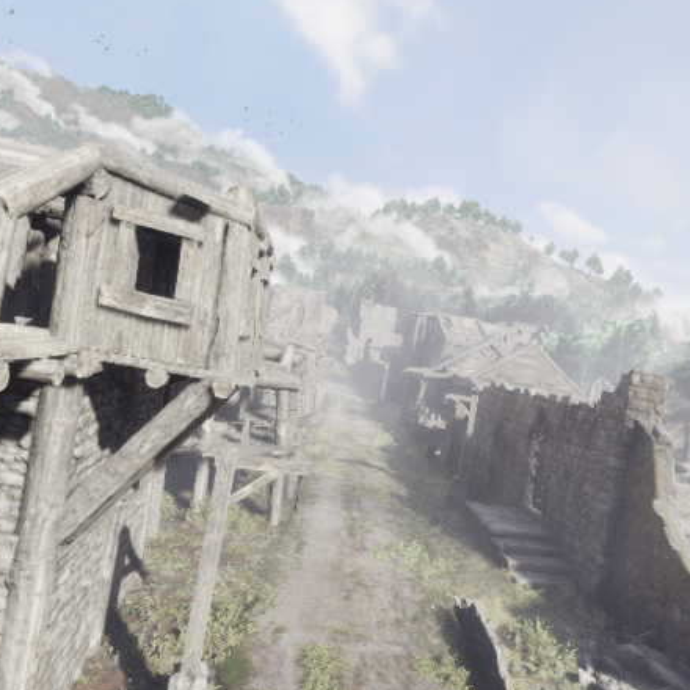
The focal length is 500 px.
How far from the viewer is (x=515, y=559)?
1567 cm

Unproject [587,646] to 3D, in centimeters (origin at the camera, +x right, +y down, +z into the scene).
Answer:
(611, 757, 1212)

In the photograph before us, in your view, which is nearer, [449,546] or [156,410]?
[156,410]

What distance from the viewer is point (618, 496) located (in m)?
14.0

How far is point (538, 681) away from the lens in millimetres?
10740

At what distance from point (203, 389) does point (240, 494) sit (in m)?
1.88

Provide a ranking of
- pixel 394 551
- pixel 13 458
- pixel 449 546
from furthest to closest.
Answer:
pixel 449 546 → pixel 394 551 → pixel 13 458

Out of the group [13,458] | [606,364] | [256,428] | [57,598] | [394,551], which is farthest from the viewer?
[606,364]

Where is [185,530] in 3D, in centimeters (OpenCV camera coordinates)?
(-463, 555, 1583)

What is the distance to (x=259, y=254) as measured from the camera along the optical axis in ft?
33.1

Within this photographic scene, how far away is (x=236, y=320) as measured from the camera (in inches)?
321

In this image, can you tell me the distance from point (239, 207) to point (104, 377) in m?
3.84

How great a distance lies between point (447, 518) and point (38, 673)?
1451cm

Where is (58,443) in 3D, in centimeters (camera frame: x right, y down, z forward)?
(-407, 141, 784)

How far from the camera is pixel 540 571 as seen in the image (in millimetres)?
15571

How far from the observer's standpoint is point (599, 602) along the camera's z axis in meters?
13.8

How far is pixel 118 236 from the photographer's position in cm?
798

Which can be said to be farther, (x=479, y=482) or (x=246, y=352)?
(x=479, y=482)

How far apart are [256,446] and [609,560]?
1142cm

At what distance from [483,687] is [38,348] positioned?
10.3 metres

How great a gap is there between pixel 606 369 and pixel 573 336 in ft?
13.4

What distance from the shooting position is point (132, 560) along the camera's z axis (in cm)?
1235

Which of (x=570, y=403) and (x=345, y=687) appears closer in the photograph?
(x=345, y=687)
